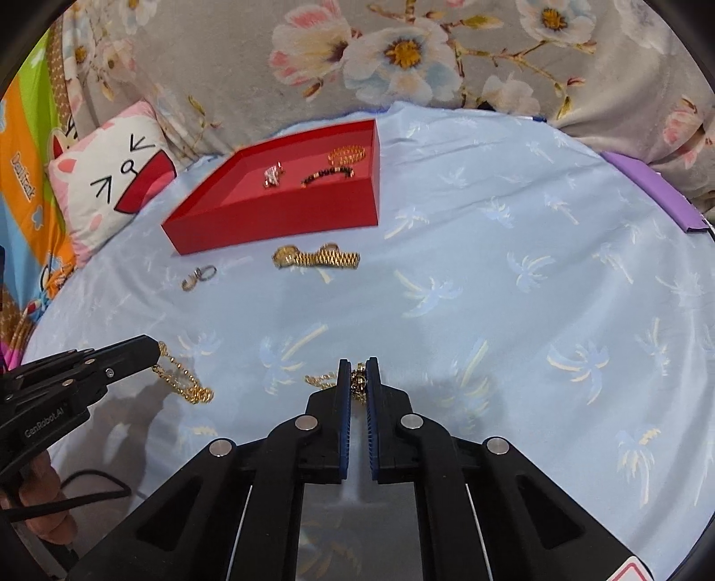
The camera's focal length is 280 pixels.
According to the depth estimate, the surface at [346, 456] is 70 mm from the camera.
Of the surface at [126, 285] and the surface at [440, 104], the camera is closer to the surface at [126, 285].
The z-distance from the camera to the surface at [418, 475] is 65 mm.
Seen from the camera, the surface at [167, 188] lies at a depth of 487 mm.
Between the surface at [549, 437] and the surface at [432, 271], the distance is 135 mm.
